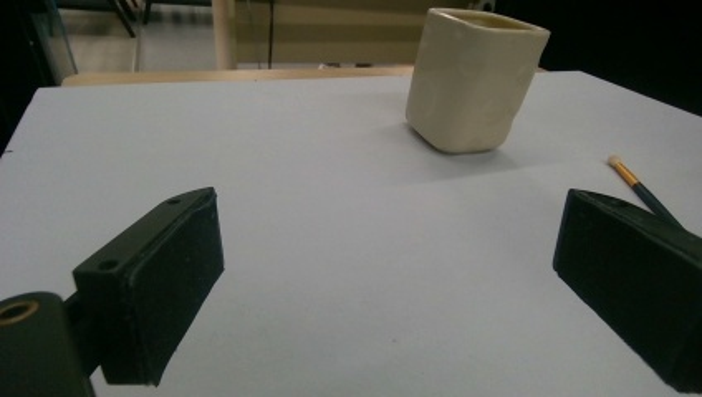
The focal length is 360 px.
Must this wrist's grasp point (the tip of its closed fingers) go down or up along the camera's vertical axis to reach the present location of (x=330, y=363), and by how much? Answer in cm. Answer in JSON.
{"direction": "down", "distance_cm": 6.6}

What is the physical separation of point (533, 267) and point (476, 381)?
0.096 meters

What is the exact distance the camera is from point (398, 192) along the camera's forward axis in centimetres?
27.2

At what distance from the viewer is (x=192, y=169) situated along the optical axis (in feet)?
0.863

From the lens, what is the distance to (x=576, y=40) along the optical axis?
42.72 inches

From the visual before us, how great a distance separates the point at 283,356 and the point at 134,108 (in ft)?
0.933

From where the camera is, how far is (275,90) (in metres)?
0.407

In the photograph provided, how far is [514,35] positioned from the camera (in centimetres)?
26.6

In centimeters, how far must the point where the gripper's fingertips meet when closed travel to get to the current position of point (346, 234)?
11.7

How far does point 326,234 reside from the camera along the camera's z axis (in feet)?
0.742

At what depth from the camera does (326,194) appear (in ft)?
0.850

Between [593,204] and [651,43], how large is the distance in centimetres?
109.5

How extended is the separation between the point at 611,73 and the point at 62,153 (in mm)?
1196

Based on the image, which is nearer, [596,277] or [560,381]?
[596,277]

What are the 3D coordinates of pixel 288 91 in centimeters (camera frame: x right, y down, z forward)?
(-7.1, -12.2, 40.9)

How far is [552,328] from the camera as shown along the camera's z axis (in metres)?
0.190

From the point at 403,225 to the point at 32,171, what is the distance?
9.88 inches

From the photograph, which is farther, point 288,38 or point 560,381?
point 288,38

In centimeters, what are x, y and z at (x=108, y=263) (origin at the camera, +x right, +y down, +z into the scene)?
(-4.1, 1.1, 6.0)

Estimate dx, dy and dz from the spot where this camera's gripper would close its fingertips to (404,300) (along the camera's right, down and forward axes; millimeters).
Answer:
(19, 47, 79)

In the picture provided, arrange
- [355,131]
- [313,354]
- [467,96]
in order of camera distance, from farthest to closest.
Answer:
[355,131]
[467,96]
[313,354]

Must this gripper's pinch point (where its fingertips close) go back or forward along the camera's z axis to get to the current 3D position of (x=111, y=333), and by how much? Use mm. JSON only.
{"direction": "back", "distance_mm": 53}

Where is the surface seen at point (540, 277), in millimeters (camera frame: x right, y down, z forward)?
(116, 48, 219)

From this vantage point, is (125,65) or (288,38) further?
(125,65)

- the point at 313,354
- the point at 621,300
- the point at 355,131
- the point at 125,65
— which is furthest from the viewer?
the point at 125,65

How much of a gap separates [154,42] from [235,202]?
3.092m

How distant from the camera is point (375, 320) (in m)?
0.180
